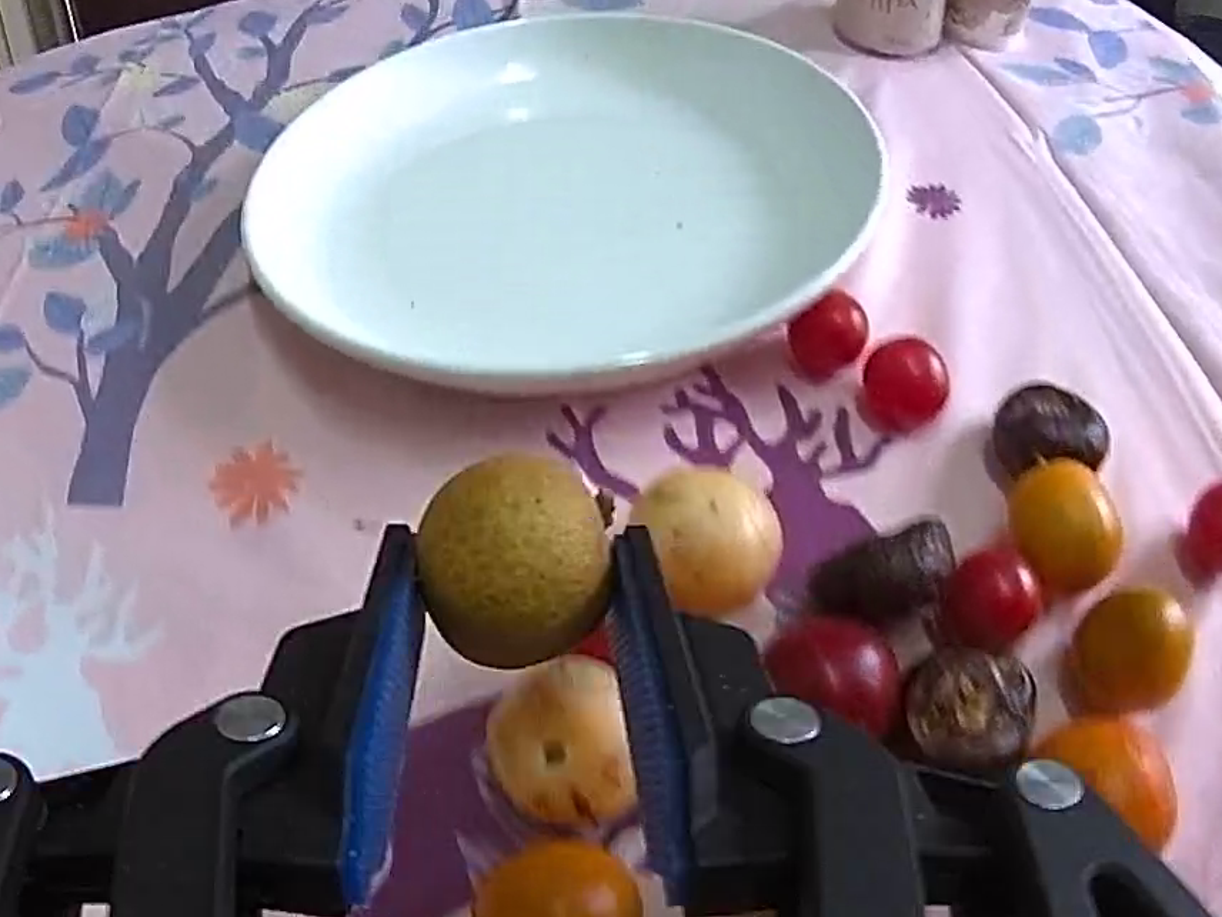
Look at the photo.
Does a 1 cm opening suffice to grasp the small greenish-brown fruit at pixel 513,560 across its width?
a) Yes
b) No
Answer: b) No
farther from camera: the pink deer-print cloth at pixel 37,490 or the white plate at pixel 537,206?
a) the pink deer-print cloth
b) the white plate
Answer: b) the white plate
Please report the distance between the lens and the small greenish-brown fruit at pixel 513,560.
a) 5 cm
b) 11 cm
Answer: b) 11 cm
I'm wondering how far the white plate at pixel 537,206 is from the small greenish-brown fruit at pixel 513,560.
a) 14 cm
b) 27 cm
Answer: b) 27 cm
